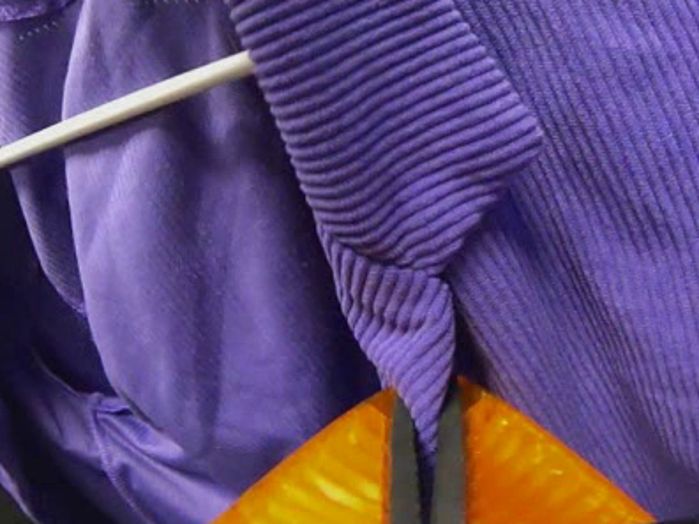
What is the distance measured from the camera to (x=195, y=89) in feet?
0.56

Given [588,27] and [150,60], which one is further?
[150,60]

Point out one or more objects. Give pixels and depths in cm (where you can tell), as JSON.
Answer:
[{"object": "purple ribbed shirt", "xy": [622, 166], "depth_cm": 12.5}, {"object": "white hanger", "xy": [73, 113]}]

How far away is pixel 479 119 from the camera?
0.406 ft

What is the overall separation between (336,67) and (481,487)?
104mm

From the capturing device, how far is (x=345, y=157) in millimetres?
127

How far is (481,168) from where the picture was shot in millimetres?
129

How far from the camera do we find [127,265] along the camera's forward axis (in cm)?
20.3

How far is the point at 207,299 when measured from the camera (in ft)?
0.69

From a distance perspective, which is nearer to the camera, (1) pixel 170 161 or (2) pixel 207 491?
(1) pixel 170 161

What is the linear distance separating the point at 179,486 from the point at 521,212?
27.0cm

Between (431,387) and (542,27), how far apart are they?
10.3 centimetres

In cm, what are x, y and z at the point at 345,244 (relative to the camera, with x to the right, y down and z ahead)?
(-0.1, -0.5, 14.0)

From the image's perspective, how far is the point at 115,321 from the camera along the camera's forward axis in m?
0.22

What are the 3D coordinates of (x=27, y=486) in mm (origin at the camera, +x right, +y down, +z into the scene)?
(-183, 156, 261)

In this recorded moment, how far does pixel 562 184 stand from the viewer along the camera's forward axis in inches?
5.38

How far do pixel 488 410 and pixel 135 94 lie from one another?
0.16 m

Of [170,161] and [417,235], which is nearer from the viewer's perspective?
[417,235]
